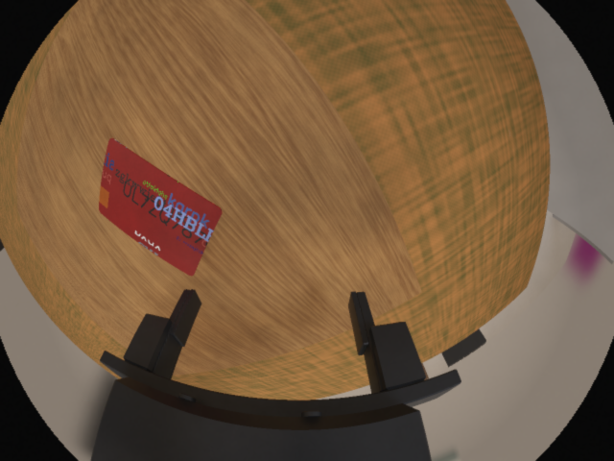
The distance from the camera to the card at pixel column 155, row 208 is 9 cm.
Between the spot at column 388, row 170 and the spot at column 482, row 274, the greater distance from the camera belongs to the spot at column 482, row 274.
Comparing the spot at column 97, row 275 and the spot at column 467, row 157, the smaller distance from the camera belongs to the spot at column 467, row 157.
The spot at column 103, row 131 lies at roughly 6 cm from the camera.
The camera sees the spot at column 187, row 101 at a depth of 7 cm.
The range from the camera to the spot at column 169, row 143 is 7 cm.
